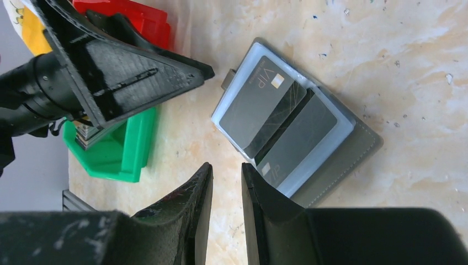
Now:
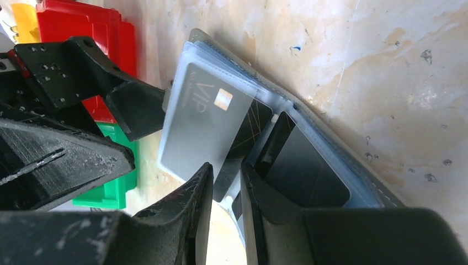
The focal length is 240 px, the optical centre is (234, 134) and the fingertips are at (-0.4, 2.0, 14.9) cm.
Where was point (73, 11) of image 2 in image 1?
[130, 7]
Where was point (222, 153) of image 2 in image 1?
[265, 118]
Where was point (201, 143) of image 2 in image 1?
[254, 109]
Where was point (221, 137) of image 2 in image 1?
[266, 107]
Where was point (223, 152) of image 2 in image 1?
[265, 117]
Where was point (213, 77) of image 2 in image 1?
[275, 66]
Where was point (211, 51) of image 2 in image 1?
[269, 50]
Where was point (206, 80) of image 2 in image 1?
[270, 67]
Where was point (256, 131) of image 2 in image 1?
[293, 104]
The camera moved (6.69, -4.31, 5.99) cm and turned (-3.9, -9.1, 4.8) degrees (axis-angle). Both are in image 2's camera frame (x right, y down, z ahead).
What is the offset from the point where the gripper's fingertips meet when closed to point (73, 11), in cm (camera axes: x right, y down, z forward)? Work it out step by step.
Match in image 1: (130, 7)
Lens distortion: small
With the camera's turn undone = (130, 7) rotated by (3.9, 9.1, -4.8) degrees = (159, 1)
Shift in x = 159 - 73 = 86 px
Pixels from centre = 159 - 234 = -75 px
Depth = (focal length * move right - pixels from centre * move ahead) / shift = (240 * 6.69 - (-75) * 5.99) / 86 = (1605.6 - (-449.25)) / 86 = 2054.85 / 86 = 23.9 cm
Right of the camera ~ -16.3 cm
Down from the camera ~ -12.3 cm
Offset = (right, down, depth) - fingertips = (-16.3, -12.3, 23.9) - (-0.4, 2.0, 14.9) = (-15.9, -14.3, 9.0) cm
Between the fingers? no
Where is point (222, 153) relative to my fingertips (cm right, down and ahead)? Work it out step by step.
Match in image 1: (265, 118)
Lens distortion: small
With the camera's turn undone = (265, 118) rotated by (3.9, 9.1, -4.8) degrees = (303, 96)
Shift in x = 303 - 222 = 81 px
Pixels from centre = 303 - 234 = 69 px
Depth = (focal length * move right - pixels from centre * move ahead) / shift = (240 * 6.69 - 69 * 5.99) / 81 = (1605.6 - 413.31) / 81 = 1192.29 / 81 = 14.7 cm
Right of the camera = (x - centre x) * depth / focal length = (222 - 234) * 14.7 / 240 = -0.7 cm
Down from the camera = (y - centre y) * depth / focal length = (153 - 134) * 14.7 / 240 = 1.2 cm
Offset = (right, down, depth) - fingertips = (-0.7, 1.2, 14.7) - (-0.4, 2.0, 14.9) = (-0.3, -0.8, -0.2) cm
Between the fingers? maybe
